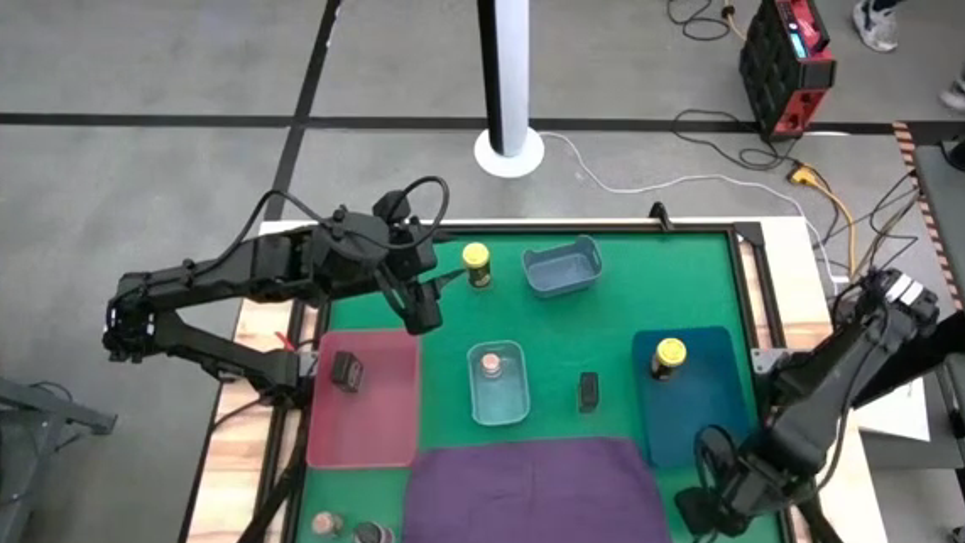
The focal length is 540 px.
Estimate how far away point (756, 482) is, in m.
0.634
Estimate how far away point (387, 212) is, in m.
0.702
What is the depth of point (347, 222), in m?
0.586
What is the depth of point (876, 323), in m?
0.630
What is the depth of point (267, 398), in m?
0.917
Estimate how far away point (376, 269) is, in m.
0.663
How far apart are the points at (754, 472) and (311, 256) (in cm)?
57.5
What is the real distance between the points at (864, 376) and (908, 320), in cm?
8.4
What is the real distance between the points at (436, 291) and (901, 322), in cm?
56.1
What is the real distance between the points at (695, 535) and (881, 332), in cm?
34.9
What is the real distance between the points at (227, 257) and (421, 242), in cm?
22.3
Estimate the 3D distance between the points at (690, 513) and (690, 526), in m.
0.017
